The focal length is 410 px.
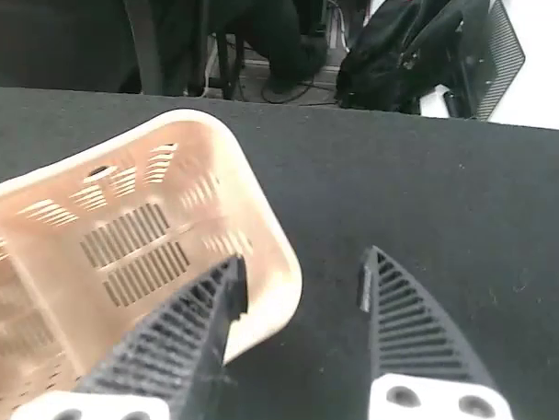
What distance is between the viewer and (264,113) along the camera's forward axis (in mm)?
368

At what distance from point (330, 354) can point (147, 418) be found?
193 millimetres

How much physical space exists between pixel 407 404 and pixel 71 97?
39.2 centimetres

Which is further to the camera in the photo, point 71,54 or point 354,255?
point 71,54

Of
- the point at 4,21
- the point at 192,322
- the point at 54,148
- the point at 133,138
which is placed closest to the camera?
the point at 192,322

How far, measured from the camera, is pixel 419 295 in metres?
0.109

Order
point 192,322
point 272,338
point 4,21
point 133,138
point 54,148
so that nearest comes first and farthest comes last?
point 192,322
point 133,138
point 272,338
point 54,148
point 4,21

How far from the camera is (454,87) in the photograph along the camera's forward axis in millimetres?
852

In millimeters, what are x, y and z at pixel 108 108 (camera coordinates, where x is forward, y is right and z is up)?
(371, -150, 89)

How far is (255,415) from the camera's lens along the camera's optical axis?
0.767ft

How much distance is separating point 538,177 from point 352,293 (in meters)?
0.193

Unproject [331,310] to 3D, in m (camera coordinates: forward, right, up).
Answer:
(0.269, 0.034, -0.066)

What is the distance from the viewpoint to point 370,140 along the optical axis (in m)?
0.353

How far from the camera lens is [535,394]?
0.243 meters

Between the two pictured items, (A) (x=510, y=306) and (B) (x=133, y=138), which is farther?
(A) (x=510, y=306)

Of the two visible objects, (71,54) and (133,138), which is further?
(71,54)

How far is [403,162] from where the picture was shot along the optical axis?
34.1 centimetres

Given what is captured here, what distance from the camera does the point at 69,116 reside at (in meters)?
0.365

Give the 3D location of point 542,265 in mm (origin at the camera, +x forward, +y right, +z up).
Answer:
(291, 188, -40)

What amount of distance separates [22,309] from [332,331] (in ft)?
0.599

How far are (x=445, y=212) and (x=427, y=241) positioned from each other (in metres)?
0.032

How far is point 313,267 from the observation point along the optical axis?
286 mm

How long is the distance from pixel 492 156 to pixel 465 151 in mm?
22
